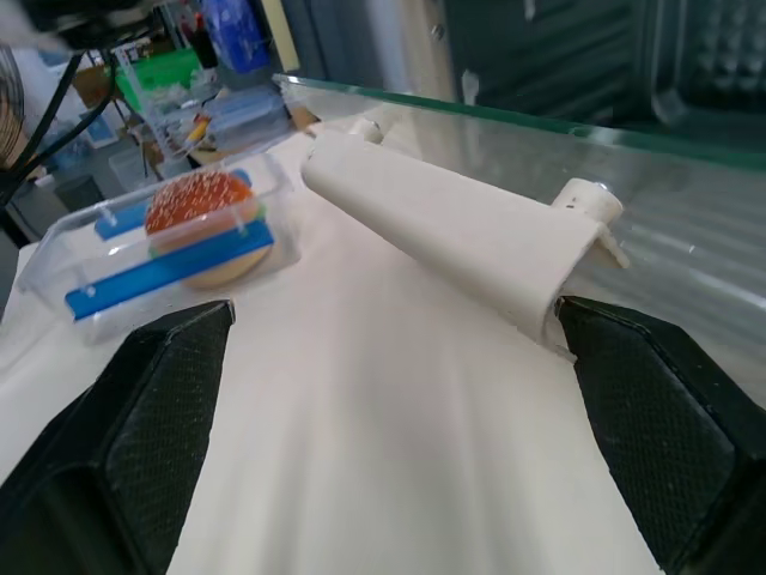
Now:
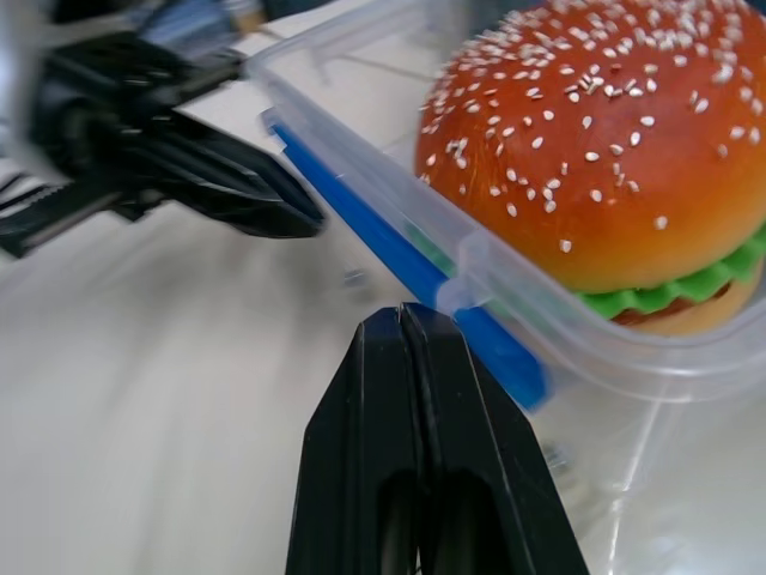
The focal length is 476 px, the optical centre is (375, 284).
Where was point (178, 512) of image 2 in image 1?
out of view
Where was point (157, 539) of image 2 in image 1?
out of view
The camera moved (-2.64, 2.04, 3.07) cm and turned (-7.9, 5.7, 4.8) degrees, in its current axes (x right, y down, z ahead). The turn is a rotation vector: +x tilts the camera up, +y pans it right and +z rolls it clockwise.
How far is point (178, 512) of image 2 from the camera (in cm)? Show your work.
Same point in image 1: out of view, so can't triangulate
Depth ≈ 16.6 cm
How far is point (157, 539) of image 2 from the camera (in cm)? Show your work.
Same point in image 1: out of view, so can't triangulate
Depth ≈ 16.1 cm
